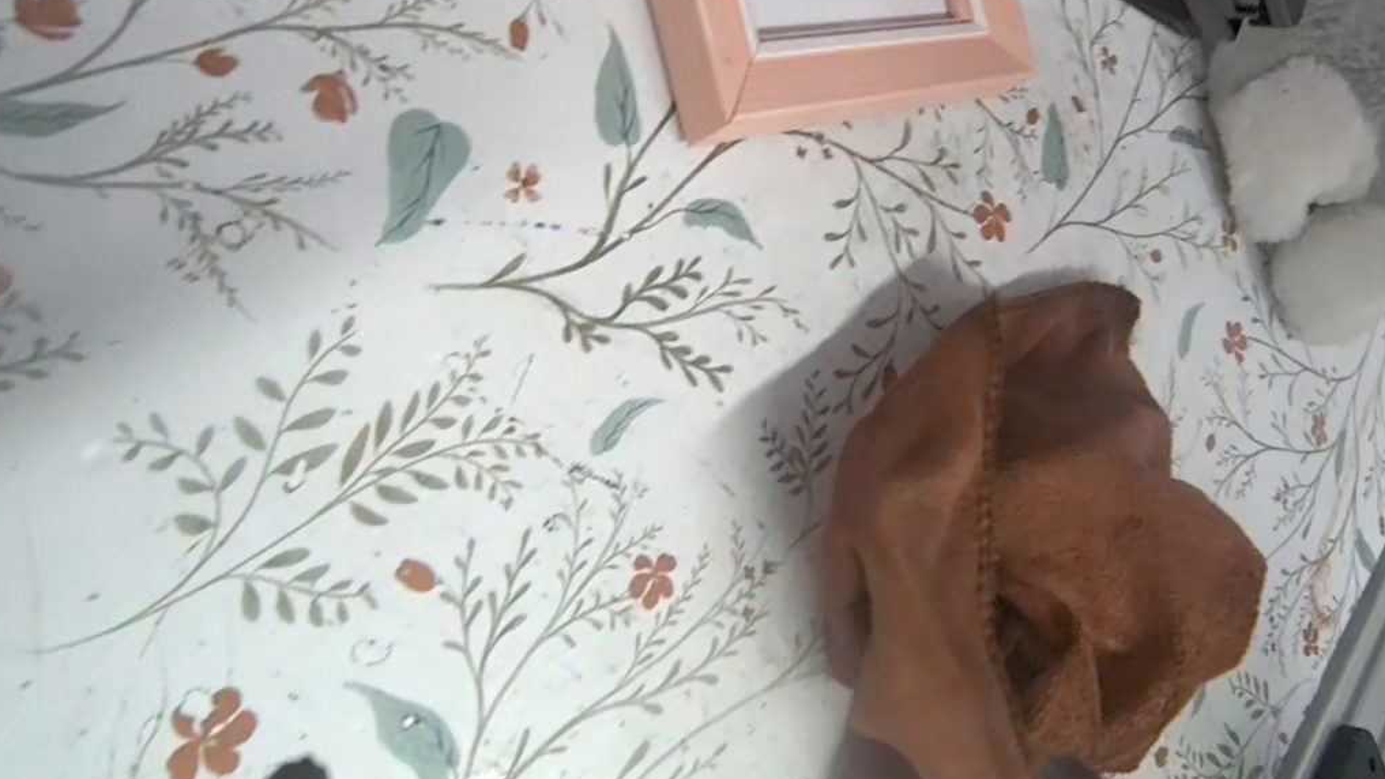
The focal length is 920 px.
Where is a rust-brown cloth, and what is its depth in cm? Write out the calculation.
Position in the image: (1043, 589)
Edges: (845, 445), (1149, 748)
Apparent size = sqrt((1149 - 845)^2 + (748 - 445)^2) = 429 px
True size ≈ 12.1 cm
Distance from the camera = focal length * true size / apparent size = 920 * 12.1 / 429 = 25.9 cm
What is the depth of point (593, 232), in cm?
23.4
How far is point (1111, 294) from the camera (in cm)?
32.7
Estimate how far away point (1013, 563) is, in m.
0.258
